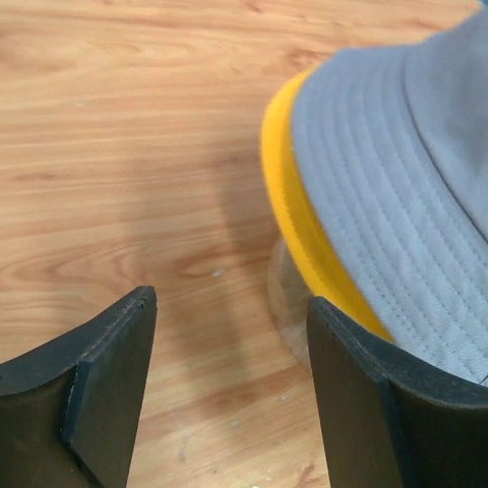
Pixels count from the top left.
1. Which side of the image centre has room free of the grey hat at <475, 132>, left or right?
left
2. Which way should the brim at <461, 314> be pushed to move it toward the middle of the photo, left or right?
left
